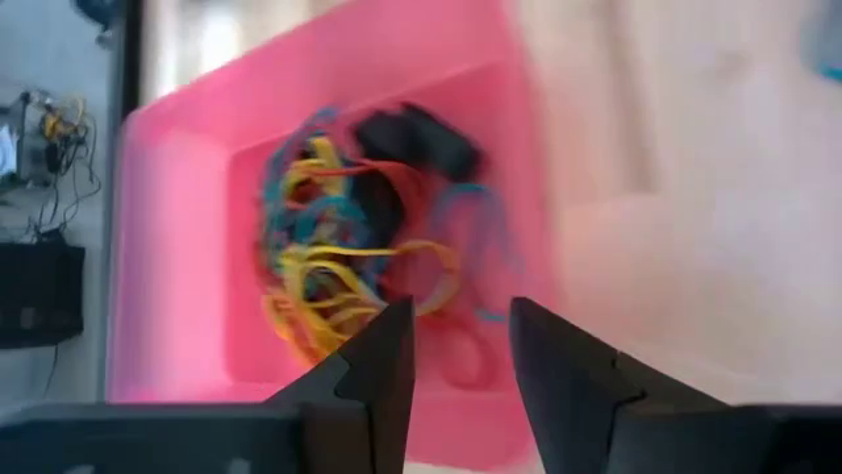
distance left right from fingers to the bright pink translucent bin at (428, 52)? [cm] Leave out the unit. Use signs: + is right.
-0.9
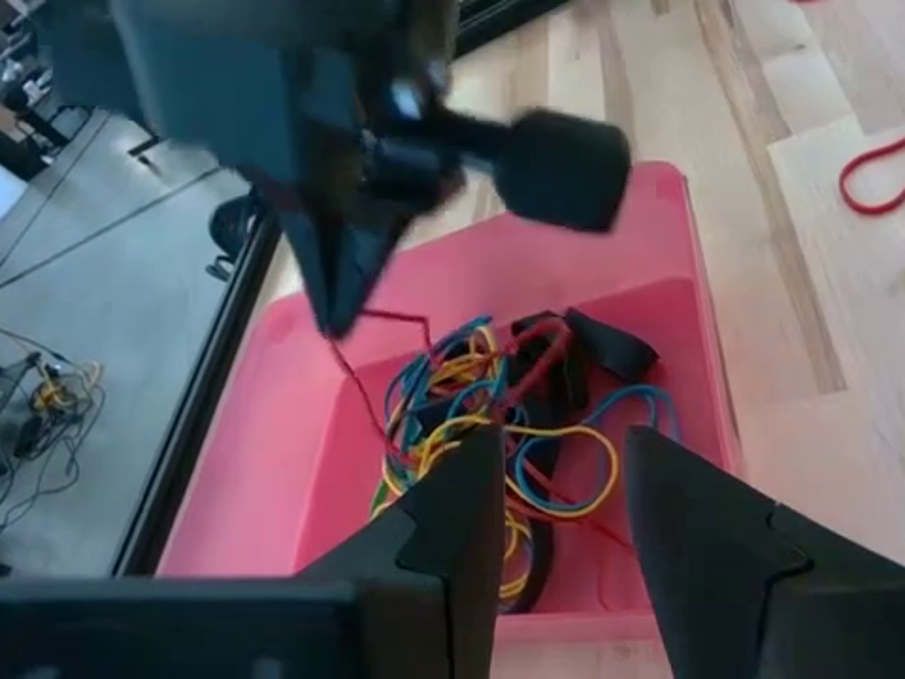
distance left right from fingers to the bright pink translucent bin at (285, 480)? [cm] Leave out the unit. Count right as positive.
-13.7
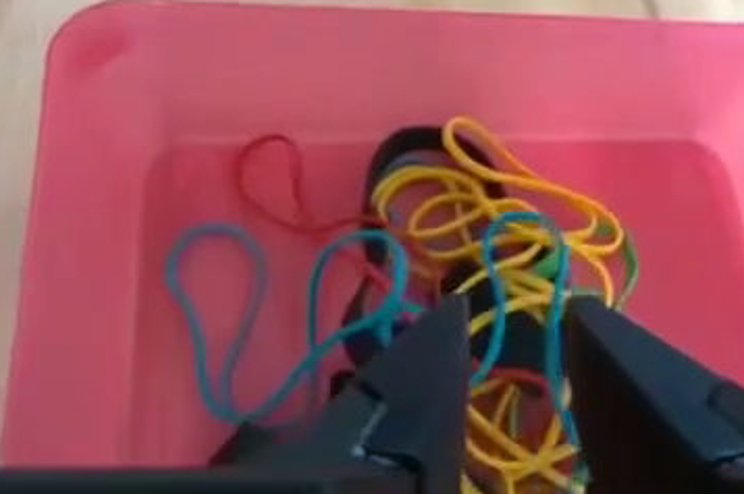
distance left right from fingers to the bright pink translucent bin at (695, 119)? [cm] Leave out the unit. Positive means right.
8.1
